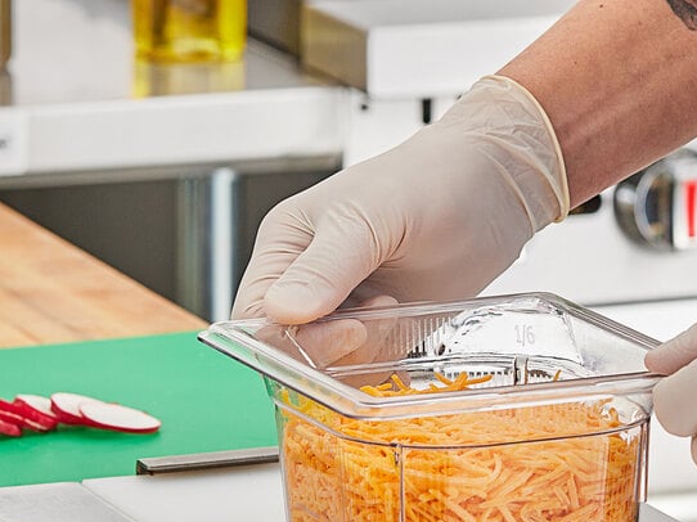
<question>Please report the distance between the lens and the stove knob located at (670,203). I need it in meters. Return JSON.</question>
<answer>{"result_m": 1.635}</answer>
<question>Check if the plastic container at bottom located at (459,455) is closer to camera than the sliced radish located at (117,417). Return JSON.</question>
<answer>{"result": true}</answer>
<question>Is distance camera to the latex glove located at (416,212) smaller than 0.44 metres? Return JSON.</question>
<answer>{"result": false}</answer>
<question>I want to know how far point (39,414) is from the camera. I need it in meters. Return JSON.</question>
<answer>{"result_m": 1.167}</answer>
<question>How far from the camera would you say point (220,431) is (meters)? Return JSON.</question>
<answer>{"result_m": 1.184}</answer>
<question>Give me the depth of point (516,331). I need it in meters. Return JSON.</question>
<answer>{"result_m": 1.007}</answer>
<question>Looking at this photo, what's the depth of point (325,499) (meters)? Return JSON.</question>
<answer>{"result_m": 0.929}</answer>
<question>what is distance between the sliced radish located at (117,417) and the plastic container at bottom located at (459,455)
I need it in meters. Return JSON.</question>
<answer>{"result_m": 0.313}</answer>
